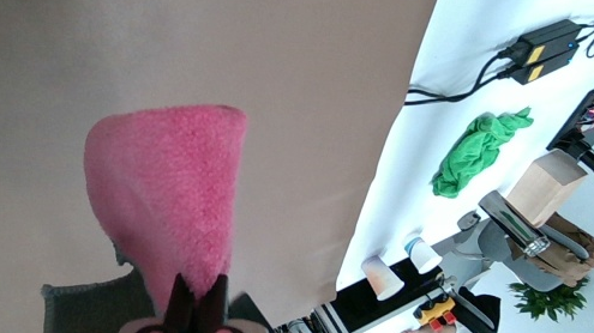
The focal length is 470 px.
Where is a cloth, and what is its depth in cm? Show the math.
Position in the image: (475, 152)
Endpoints: (434, 192), (510, 114)
Apparent span = √((510 - 434)² + (192 - 114)²) = 109 px
Real span ≈ 21.1 cm
Distance = focal length · real span / apparent span = 470 · 21.1 / 109 = 91.0 cm
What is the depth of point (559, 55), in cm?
77.7
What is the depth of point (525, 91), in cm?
87.0
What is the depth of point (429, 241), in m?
1.264
